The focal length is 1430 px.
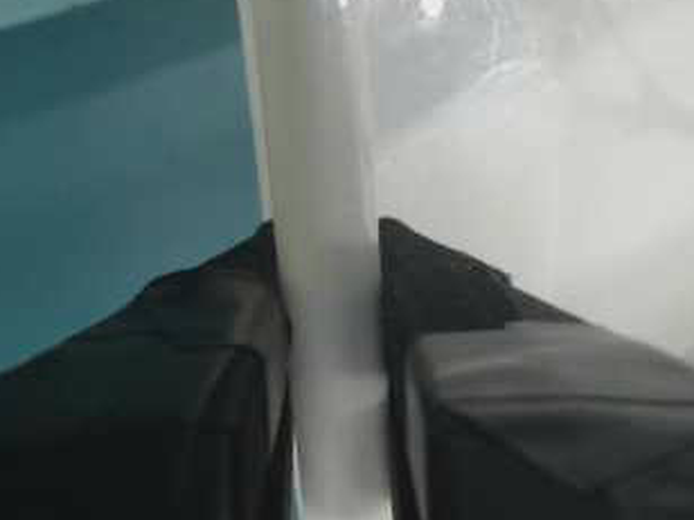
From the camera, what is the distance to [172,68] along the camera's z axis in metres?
0.298

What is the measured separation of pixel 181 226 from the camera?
12.30 inches

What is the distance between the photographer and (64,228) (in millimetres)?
294

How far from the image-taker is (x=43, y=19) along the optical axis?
0.911ft

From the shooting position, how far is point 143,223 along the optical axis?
305 mm

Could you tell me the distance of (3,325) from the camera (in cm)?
29.5
